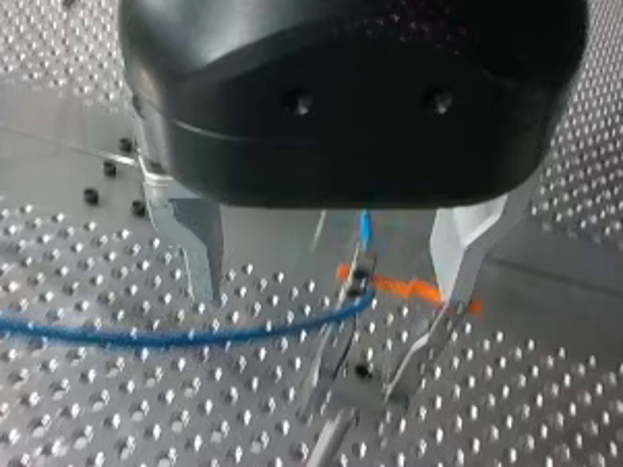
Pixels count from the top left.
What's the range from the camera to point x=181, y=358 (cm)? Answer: Around 32.7 cm.
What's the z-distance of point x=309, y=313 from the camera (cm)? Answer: It's about 37.2 cm away.
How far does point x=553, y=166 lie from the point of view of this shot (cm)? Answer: 55.7 cm or so.
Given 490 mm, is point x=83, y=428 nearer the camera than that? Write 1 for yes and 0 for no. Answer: 1
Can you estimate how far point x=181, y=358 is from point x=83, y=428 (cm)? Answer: About 6.1 cm apart.
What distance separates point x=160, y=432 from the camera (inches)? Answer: Approximately 11.6 in.
